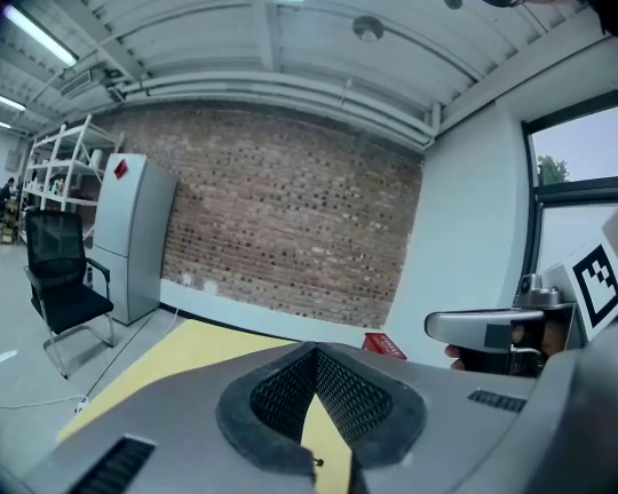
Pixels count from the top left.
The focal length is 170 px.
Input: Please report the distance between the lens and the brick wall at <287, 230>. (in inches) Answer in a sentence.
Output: Seen from the camera, the brick wall at <287, 230> lies at a depth of 65.1 in.
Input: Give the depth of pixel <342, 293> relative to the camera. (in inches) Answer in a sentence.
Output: From the lens, pixel <342, 293> is about 68.0 in away.
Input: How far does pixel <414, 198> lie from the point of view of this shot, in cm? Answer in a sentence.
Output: From where the picture was taken, pixel <414, 198> is about 173.9 cm away.
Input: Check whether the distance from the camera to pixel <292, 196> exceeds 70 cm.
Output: Yep.
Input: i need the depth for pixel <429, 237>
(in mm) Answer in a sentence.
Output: Measured from the camera, pixel <429, 237> is 1451 mm away.
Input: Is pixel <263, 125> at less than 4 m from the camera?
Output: Yep.
